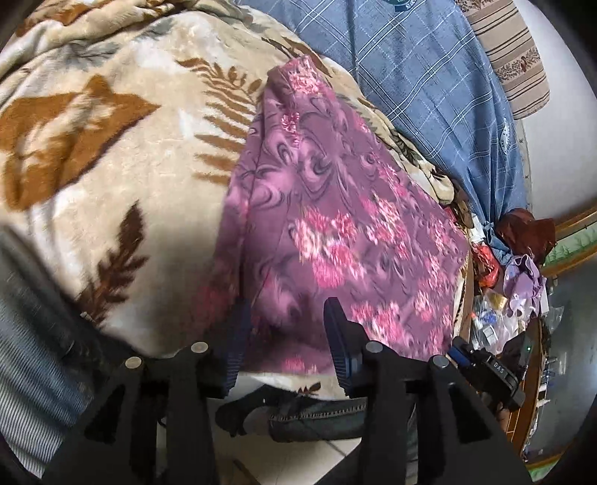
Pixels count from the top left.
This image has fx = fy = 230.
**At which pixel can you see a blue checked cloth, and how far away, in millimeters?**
column 428, row 93, 373 mm

